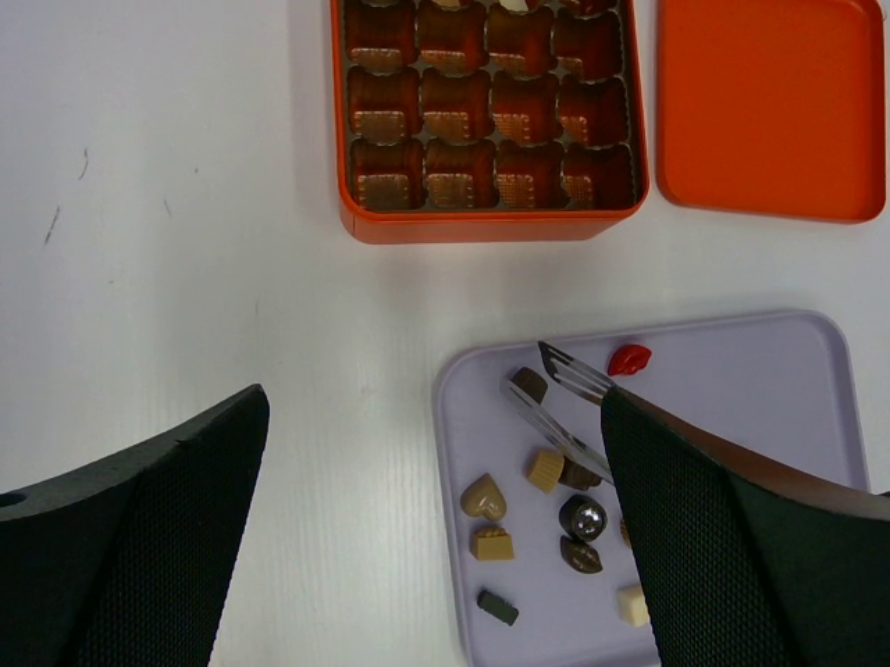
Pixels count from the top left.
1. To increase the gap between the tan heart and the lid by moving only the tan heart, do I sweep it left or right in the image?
left
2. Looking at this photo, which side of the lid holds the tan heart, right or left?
left
